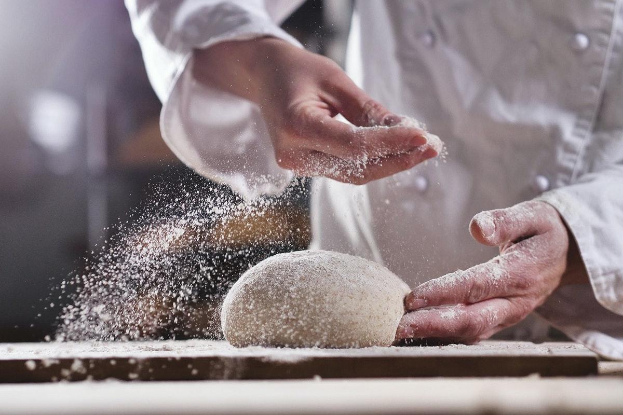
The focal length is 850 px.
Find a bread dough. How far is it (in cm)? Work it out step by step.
Pixel: (314, 303)
Edge pixels: (222, 306), (404, 297)
Apparent size = √((404 − 222)² + (306 − 297)²) = 182 px
Real size ≈ 14.5 cm
Distance from the camera = focal length × real size ÷ apparent size = 850 × 14.5 ÷ 182 = 67.7 cm
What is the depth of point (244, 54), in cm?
81.4
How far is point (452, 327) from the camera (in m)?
0.692
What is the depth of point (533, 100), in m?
0.867
